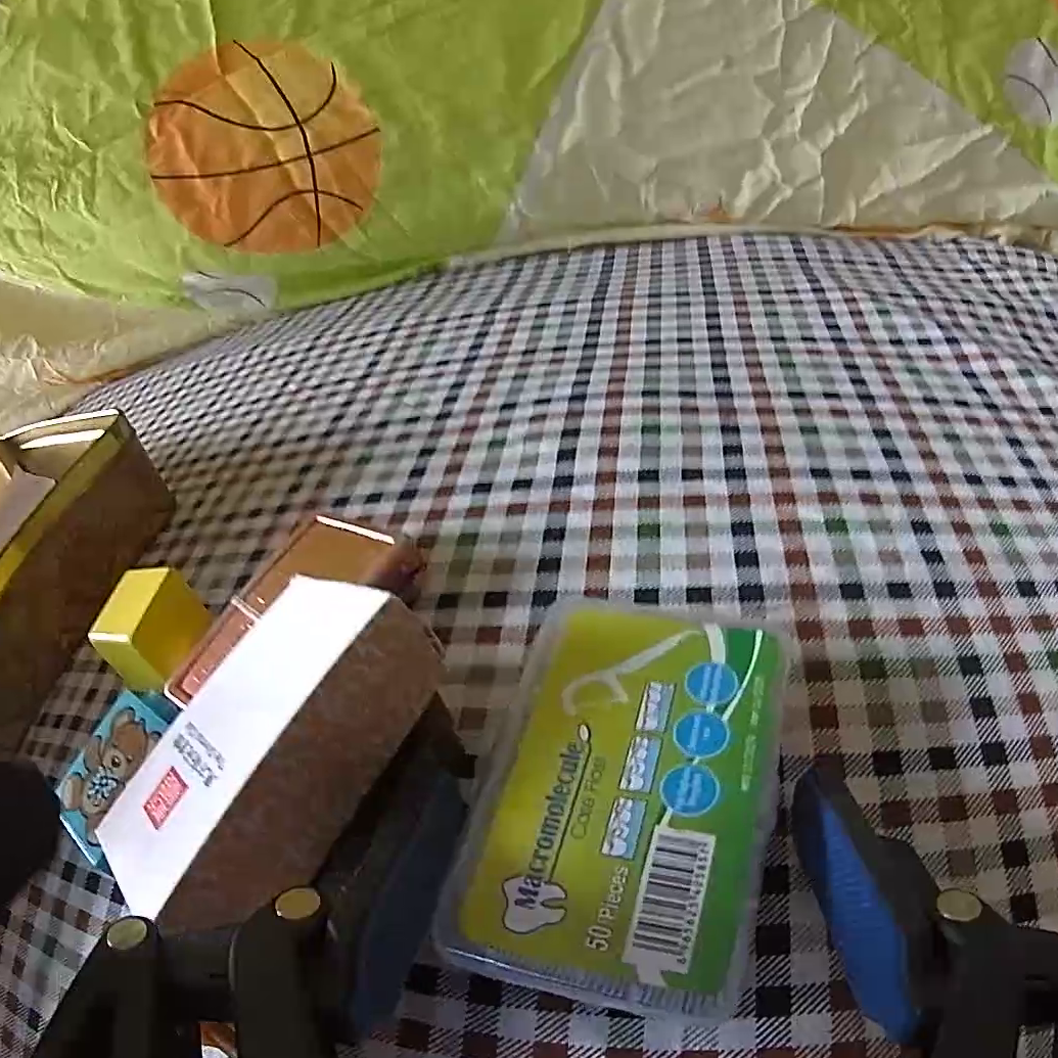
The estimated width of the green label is 0.045 m.
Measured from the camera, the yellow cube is 0.145 m away.
